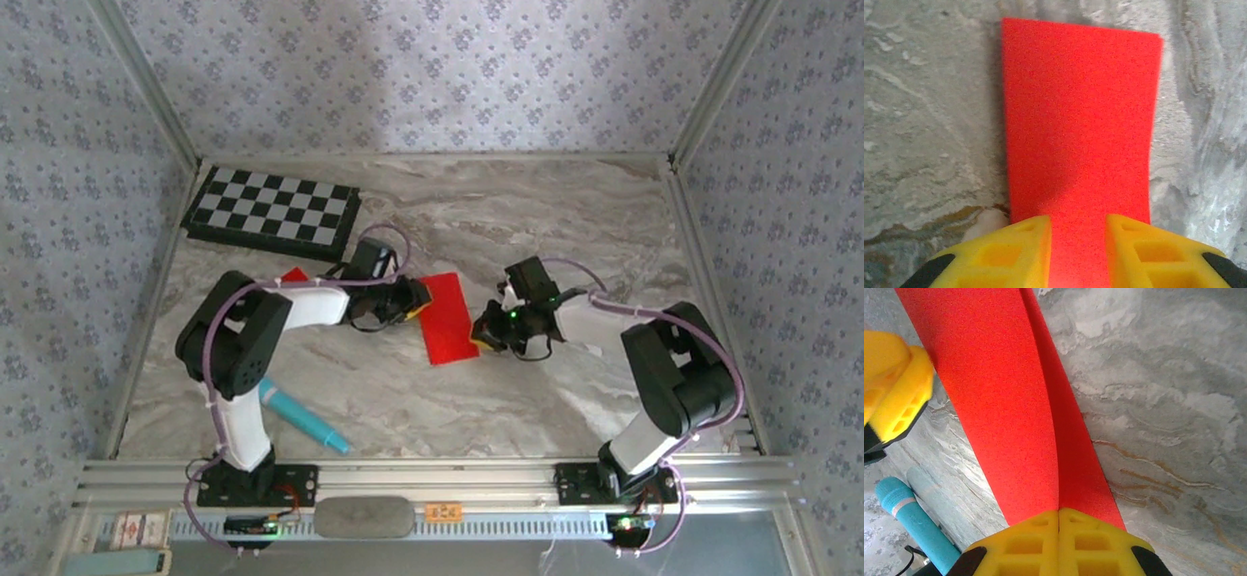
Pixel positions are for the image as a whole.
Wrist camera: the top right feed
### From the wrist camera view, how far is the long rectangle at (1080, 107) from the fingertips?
About 4.5 cm

